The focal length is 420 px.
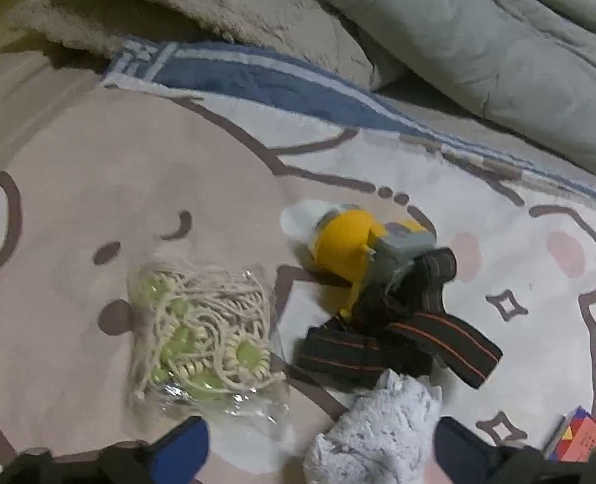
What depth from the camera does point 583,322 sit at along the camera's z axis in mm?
283

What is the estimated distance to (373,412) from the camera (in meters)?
0.187

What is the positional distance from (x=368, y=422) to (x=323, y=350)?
0.054m

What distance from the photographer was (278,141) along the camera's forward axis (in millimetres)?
375

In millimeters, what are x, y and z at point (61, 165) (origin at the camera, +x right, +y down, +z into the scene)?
(-188, -70, 298)

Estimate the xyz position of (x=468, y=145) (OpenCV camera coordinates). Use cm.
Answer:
(19.9, -12.2, 46.9)

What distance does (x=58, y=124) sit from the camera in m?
0.319

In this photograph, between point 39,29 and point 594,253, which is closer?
point 594,253

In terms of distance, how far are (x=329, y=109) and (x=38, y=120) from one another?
1.029 feet

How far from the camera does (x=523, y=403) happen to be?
0.234 m

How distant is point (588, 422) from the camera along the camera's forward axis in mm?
209

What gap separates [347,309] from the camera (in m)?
0.267

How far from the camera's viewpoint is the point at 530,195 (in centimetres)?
36.0

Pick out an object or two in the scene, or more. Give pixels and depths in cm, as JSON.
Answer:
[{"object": "black strap", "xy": [396, 336], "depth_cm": 21.3}, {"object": "crumpled grey-white cloth", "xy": [372, 454], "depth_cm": 16.9}, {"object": "yellow headlamp", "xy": [358, 245], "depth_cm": 25.8}, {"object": "beige fleece", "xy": [187, 9], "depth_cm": 40.8}]

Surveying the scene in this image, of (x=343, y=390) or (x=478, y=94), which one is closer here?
(x=343, y=390)

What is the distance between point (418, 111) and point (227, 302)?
42.0 cm

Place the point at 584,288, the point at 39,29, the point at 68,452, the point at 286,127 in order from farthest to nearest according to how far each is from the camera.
the point at 39,29
the point at 286,127
the point at 584,288
the point at 68,452

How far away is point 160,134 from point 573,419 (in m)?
0.388
